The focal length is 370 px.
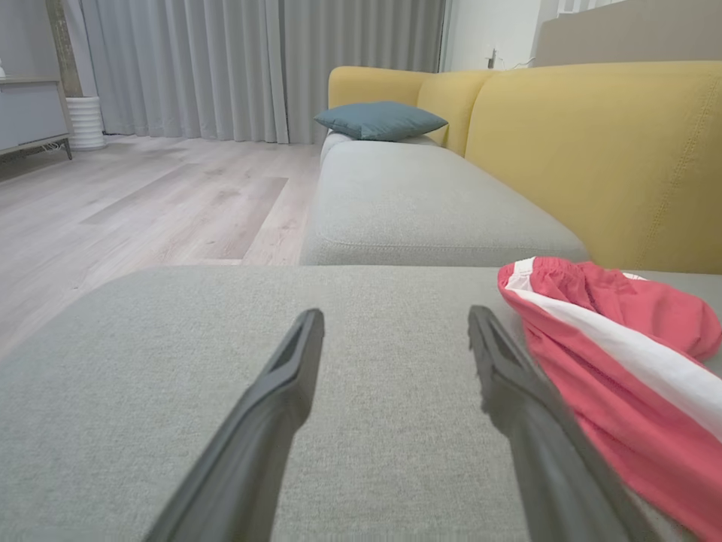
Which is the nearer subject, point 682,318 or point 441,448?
point 441,448

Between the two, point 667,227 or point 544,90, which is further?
point 544,90

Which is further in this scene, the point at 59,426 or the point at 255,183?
the point at 255,183

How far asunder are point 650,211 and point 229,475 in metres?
0.78

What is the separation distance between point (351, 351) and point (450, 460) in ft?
0.40

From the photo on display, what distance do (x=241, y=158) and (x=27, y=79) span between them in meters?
1.26

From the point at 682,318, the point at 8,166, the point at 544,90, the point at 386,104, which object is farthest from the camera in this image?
the point at 8,166

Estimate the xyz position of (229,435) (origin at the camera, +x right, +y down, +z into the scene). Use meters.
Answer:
(-0.024, 0.031, 0.069)

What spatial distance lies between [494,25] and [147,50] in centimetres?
293.7

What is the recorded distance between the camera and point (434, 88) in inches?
87.08

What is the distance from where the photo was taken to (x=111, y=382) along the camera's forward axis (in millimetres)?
286

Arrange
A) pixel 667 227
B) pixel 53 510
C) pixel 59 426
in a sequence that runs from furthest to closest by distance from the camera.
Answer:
pixel 667 227 → pixel 59 426 → pixel 53 510

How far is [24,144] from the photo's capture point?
223.4cm

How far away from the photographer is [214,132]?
12.035ft

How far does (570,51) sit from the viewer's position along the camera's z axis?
4.497 ft

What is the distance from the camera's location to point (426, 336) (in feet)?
1.08

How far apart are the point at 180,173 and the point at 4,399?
94.53 inches

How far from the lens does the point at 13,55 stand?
2.48 metres

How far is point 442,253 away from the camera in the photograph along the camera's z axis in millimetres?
650

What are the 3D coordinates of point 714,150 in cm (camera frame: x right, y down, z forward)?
(56.6, -19.5, 53.1)

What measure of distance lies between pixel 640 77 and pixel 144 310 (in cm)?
91.4

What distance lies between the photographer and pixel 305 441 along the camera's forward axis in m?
0.23

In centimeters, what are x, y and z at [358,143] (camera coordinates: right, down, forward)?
(-0.8, -50.9, 149.9)
